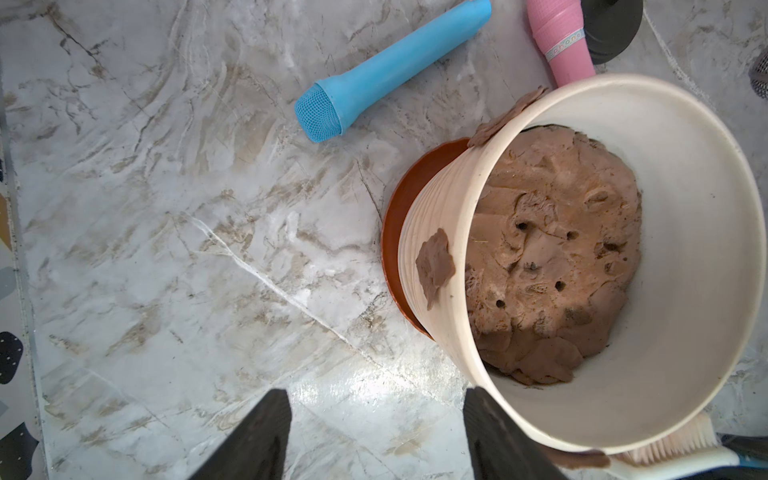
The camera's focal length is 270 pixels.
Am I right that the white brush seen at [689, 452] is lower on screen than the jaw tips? yes
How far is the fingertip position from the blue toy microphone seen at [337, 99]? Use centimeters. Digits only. 24.1
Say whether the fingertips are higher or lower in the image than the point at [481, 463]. higher
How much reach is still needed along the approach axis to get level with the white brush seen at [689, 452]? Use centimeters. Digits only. 3.7
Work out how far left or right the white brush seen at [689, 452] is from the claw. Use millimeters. right 202
